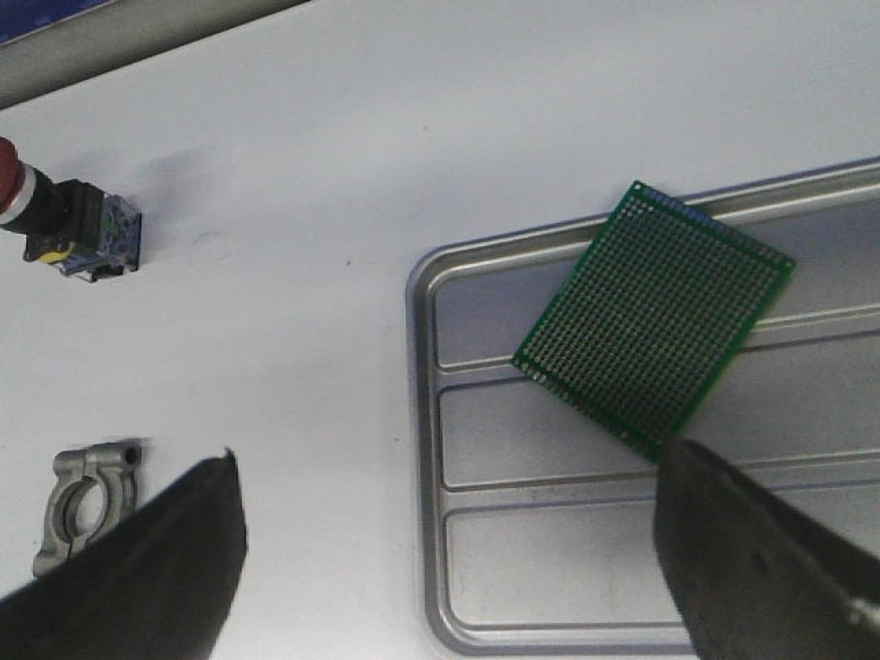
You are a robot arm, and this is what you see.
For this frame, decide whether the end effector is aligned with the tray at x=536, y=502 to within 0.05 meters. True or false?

false

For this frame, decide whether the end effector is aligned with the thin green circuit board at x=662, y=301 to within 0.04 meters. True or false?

false

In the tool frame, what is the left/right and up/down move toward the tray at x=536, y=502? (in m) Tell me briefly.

Shift 0.031 meters to the right and 0.072 meters down.

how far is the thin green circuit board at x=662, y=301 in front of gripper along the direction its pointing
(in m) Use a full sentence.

Ignoring sideways offset, the thin green circuit board at x=662, y=301 is ahead of the fingertips along the approach axis by 0.126 meters.

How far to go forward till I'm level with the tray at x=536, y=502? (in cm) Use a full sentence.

The forward offset of the tray at x=536, y=502 from the gripper's fingertips along the tool axis is 9.8 centimeters.

